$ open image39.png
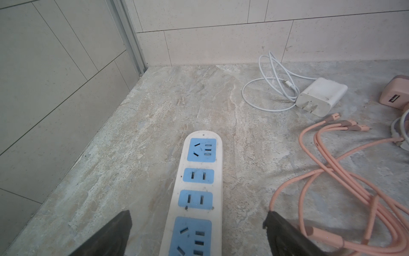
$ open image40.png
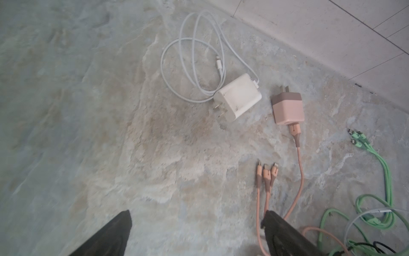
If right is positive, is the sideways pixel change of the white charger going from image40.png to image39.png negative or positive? positive
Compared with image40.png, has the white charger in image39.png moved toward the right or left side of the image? right
